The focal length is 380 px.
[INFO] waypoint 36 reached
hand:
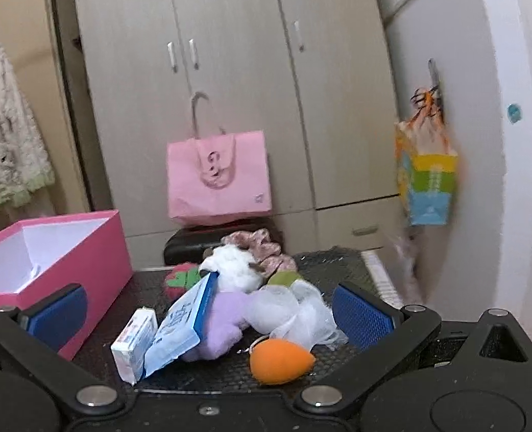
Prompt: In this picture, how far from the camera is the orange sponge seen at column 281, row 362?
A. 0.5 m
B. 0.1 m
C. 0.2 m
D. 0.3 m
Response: D

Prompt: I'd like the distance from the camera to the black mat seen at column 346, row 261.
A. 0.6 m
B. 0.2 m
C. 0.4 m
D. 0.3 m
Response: A

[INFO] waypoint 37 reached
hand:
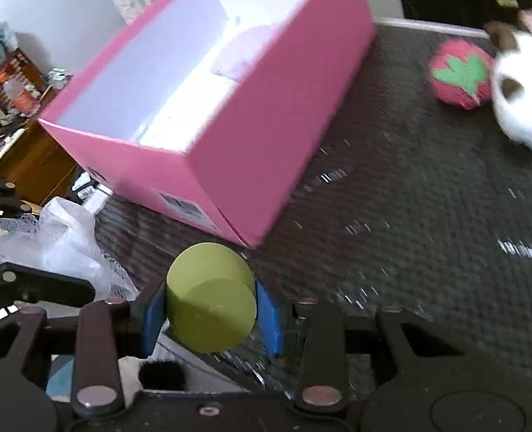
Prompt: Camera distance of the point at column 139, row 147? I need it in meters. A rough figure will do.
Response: 0.2 m

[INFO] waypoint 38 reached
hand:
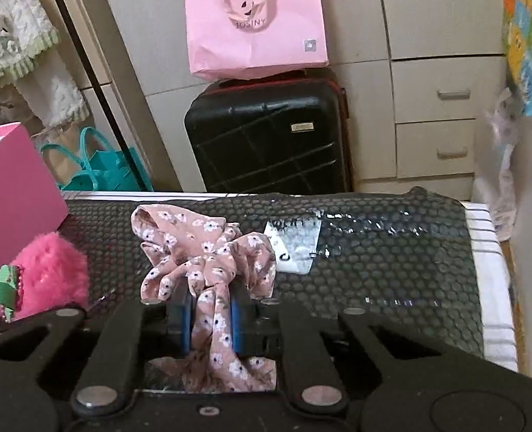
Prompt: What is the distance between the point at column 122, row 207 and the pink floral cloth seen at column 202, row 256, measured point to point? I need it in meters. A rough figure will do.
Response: 0.2 m

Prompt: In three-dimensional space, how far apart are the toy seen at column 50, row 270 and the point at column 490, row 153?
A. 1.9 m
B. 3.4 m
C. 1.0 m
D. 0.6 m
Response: C

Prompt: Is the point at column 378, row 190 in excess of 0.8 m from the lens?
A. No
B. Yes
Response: B

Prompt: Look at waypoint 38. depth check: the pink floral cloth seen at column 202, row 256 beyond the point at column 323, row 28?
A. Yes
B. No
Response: B

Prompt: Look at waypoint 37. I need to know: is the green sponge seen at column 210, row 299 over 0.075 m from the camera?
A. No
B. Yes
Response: B

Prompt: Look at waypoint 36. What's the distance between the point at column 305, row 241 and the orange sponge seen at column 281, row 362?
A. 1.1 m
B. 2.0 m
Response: A

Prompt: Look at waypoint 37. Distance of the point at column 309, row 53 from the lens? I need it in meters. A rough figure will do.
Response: 0.3 m

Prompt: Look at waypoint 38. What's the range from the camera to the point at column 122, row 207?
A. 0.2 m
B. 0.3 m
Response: B

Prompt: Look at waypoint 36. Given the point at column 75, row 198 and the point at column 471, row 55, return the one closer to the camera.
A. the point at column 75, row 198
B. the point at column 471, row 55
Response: B

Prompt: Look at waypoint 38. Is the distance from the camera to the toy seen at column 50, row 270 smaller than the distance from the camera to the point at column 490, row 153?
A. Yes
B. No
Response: A

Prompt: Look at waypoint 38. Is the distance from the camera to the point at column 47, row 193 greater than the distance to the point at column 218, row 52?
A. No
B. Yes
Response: A

